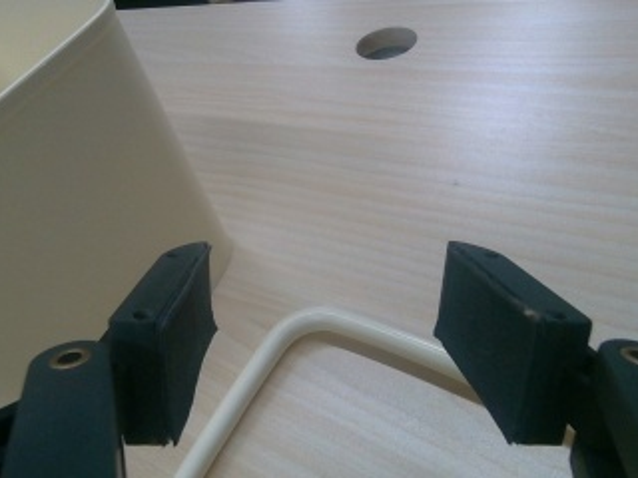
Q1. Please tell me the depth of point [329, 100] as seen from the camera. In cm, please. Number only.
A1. 33.0

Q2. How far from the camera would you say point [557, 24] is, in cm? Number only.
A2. 32.9

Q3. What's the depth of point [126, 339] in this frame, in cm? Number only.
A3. 6.6

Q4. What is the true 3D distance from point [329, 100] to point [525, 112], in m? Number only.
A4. 0.133

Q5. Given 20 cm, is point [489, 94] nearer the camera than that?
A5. No

